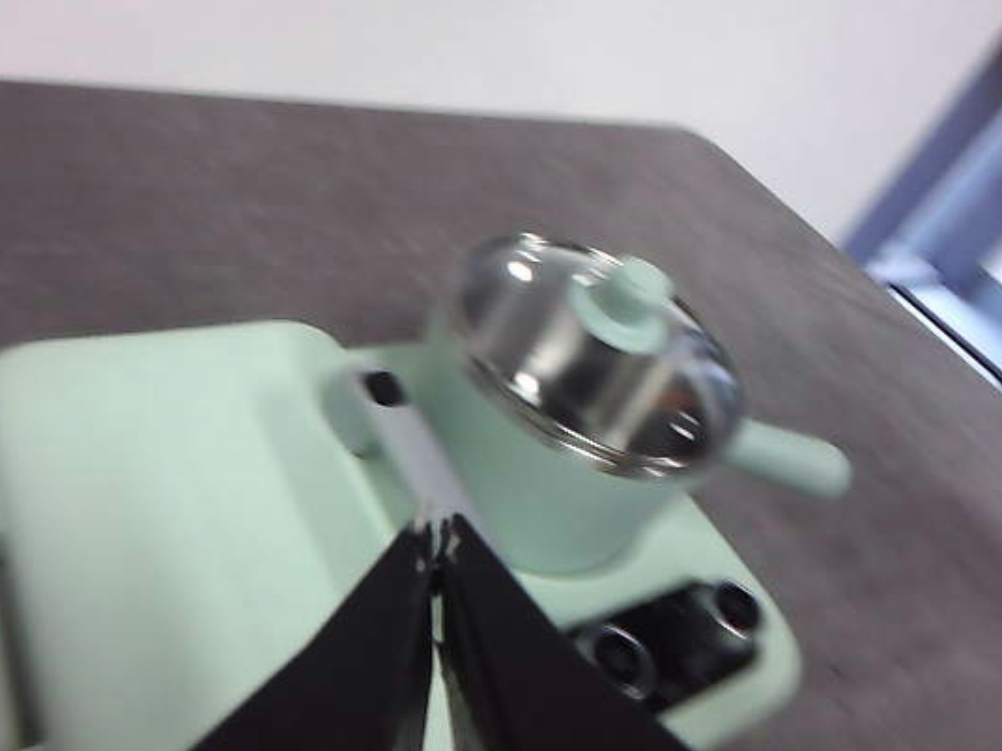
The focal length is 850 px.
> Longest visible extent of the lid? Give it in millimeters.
148
